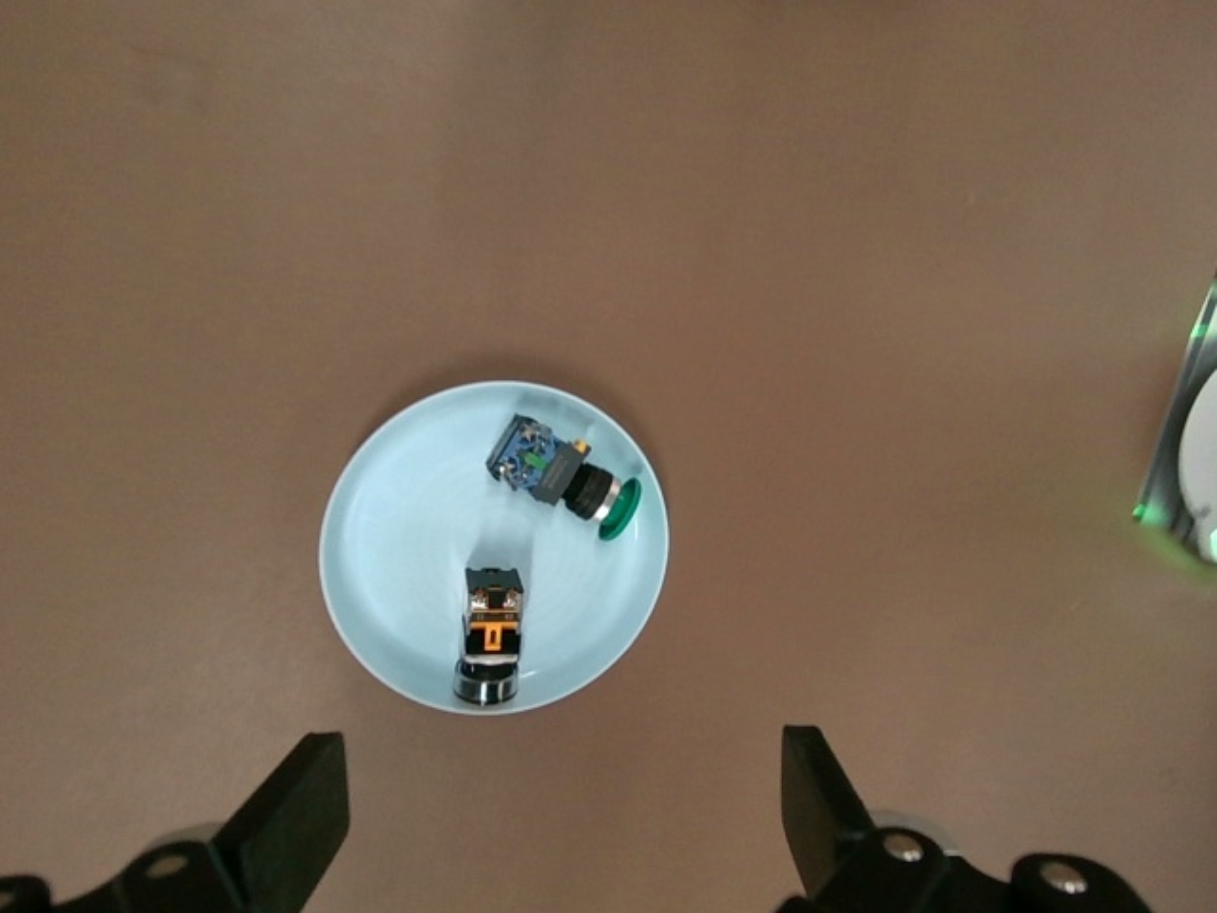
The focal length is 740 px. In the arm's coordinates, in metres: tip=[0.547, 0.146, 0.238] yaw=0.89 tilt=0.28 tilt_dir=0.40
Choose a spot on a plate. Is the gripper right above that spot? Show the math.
Plate: at (415, 514)
Where the gripper would land: (483, 485)
Error right in the image ≈ -0.037 m
Error up in the image ≈ -0.013 m
Image right, in the arm's axes = (cos(yaw), sin(yaw)) = (cos(0.89), sin(0.89)) = (0.629, 0.777)
Image up, in the arm's axes = (-sin(yaw), cos(yaw)) = (-0.777, 0.629)
Move = error right · image right + error up · image up = -0.037 · (0.629, 0.777) + (-0.013) · (-0.777, 0.629) = (-0.013, -0.037) m
Target = tip + move = (0.547, 0.146) + (-0.013, -0.037) = (0.534, 0.109) m
Length of the move = √((-0.013)² + (-0.037)²) = 0.039 m
Lined up (within 0.02 m)? 0.039 ≥ 0.02, so no
